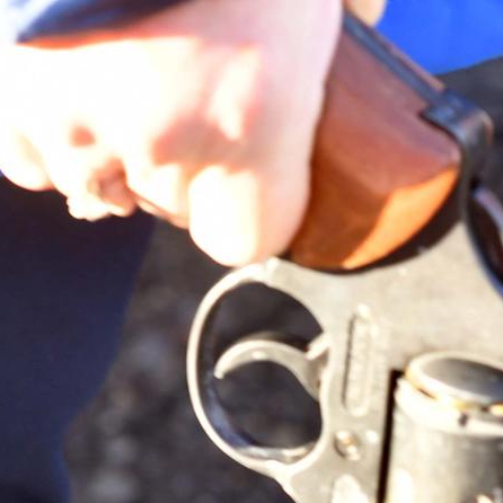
Depth of the wooden grip located at (372, 160) from the viewer (m)? A rough figure will do. Reply in plain English.

The wooden grip located at (372, 160) sits about 0.69 meters away.

What's the distance to the revolver located at (433, 467) from the camera position (m)? A rough figure will do. Reply in plain English.

0.73 meters.

